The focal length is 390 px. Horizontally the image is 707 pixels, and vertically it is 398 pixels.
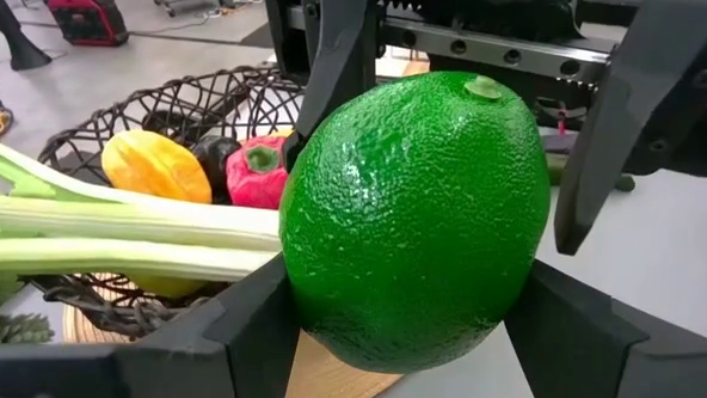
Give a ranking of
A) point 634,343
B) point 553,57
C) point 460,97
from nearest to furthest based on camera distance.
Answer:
point 634,343
point 460,97
point 553,57

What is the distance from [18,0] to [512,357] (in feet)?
15.810

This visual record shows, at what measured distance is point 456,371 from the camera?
273 millimetres

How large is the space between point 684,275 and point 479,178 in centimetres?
36.0

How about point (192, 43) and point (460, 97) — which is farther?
point (192, 43)

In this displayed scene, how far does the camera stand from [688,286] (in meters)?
0.309

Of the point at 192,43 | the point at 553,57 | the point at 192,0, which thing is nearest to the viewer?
the point at 553,57

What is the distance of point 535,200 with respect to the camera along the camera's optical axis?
7.8 cm

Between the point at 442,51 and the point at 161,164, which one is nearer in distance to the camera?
the point at 442,51

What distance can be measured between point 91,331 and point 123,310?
5.21 inches

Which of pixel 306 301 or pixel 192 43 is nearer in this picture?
pixel 306 301

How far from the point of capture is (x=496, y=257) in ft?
0.246

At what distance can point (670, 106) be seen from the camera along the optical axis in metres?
0.114

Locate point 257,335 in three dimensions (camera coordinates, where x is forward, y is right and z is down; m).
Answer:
(0.071, -0.018, 0.025)

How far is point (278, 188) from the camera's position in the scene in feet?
1.021

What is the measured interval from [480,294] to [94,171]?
351 millimetres

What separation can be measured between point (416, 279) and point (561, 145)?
0.414 meters

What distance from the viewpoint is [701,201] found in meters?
0.375

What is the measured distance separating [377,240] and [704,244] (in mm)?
411

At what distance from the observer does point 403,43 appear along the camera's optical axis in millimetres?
151

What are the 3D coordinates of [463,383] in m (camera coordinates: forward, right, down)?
(0.267, 0.077, 0.129)

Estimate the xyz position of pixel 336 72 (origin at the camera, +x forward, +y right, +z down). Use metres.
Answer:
(0.127, -0.006, -0.042)

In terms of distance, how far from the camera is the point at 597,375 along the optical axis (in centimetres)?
6.4
